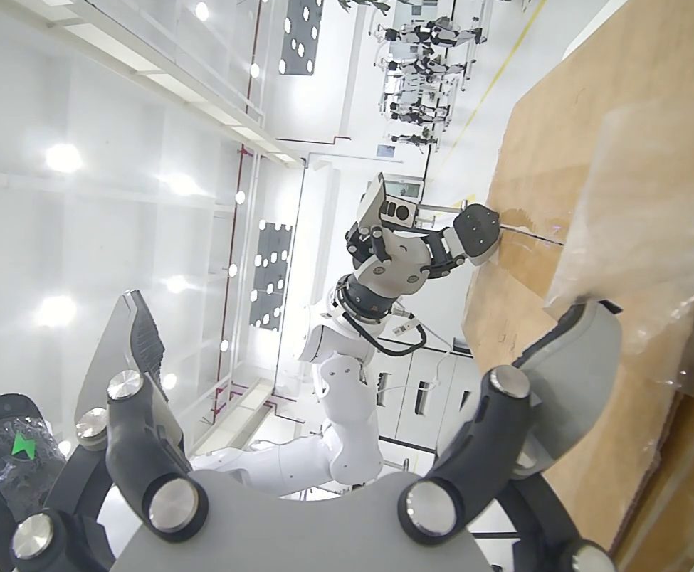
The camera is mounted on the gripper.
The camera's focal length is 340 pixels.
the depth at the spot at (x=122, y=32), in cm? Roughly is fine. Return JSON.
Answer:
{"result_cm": 332}
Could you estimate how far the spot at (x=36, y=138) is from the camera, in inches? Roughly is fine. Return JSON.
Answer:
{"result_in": 128}
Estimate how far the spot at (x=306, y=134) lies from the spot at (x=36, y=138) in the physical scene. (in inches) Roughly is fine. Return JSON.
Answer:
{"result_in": 173}
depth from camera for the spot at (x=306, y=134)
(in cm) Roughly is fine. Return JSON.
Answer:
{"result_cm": 654}
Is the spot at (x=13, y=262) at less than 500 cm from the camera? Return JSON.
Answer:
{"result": true}
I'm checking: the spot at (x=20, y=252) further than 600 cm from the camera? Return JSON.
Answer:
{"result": false}
